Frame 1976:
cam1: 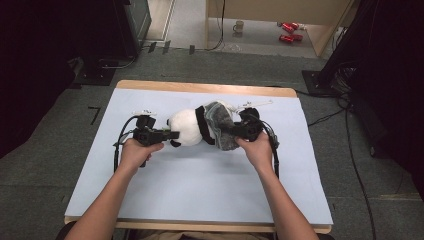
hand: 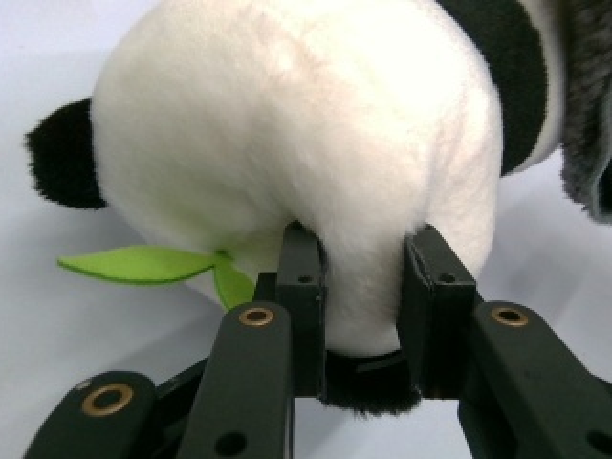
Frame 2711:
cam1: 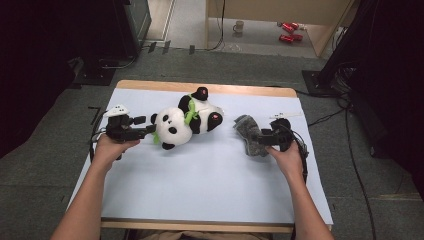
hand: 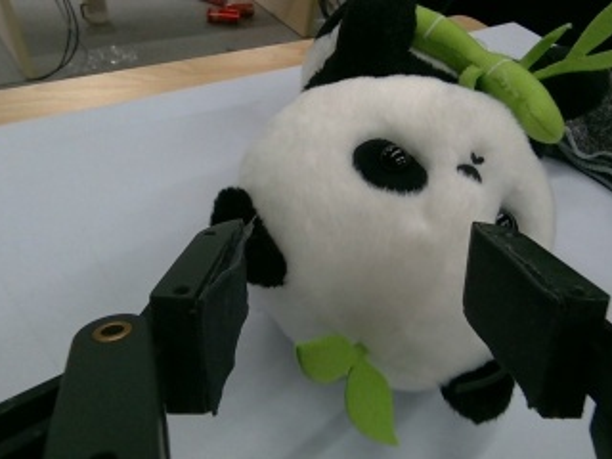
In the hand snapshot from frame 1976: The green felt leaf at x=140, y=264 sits 0.10 m from the camera.
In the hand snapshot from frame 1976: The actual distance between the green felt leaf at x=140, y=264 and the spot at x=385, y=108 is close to 0.07 m.
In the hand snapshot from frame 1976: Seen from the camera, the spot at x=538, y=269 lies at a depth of 0.29 m.
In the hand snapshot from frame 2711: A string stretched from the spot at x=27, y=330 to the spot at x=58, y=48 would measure 1.56 m.
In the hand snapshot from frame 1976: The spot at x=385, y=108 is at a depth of 0.10 m.
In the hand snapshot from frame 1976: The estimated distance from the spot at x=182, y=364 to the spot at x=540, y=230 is 0.28 m.
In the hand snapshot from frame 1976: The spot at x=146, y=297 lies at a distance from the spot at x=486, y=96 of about 0.14 m.
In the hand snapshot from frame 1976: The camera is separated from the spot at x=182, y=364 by 0.15 m.
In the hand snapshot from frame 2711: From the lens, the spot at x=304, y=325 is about 0.15 m away.
